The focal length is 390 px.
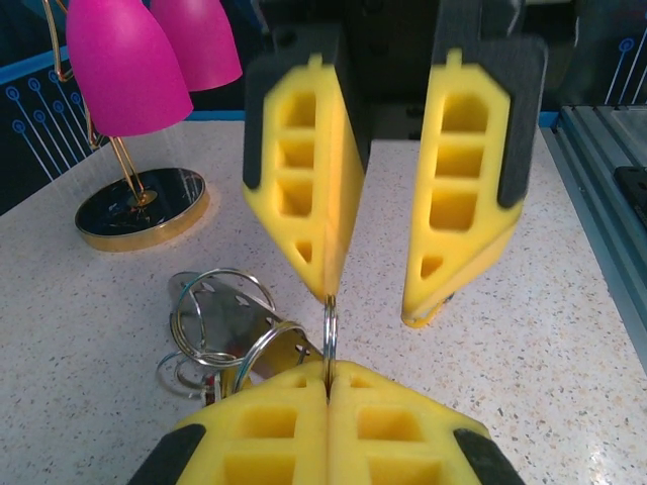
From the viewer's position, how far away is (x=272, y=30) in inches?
4.65

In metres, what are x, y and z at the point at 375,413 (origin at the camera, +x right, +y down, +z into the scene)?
(0.009, 0.031, 0.071)

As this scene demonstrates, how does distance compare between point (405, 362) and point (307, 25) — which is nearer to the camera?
point (307, 25)

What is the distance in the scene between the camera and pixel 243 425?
0.069 m

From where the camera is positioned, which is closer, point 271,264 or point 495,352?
point 495,352

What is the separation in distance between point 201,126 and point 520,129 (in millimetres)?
689

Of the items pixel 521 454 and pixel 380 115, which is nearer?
pixel 380 115

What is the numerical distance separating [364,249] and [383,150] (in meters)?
0.219

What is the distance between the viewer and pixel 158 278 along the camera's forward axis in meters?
0.392

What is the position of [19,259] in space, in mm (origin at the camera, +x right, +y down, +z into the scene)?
(-343, 19, 439)

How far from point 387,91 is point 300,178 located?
5.6 centimetres

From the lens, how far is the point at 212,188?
20.53 inches

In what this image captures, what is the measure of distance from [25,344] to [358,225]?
329 mm

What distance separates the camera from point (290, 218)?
10.6 cm

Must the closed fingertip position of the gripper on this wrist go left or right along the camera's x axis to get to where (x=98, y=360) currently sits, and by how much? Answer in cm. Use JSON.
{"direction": "left", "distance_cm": 18.6}

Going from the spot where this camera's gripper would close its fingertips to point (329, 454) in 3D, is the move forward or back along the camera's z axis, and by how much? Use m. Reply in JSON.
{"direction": "back", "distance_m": 0.035}

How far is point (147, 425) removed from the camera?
0.891 ft

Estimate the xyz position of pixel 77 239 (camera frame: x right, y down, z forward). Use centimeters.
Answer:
(-28.9, -0.2, 45.7)

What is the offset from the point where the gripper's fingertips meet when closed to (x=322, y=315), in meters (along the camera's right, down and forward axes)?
(-0.002, 0.028, 0.242)

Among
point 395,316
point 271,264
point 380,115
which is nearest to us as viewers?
point 380,115

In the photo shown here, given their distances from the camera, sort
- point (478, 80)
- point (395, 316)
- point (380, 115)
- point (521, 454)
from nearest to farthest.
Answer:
point (478, 80), point (380, 115), point (521, 454), point (395, 316)

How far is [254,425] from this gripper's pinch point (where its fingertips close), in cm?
2.5

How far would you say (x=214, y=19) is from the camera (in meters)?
0.382

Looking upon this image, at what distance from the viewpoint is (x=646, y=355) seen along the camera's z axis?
28.0 cm

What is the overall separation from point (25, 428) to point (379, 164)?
17.75 inches

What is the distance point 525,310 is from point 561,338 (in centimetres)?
3.3

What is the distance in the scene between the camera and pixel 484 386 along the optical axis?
27.1 cm
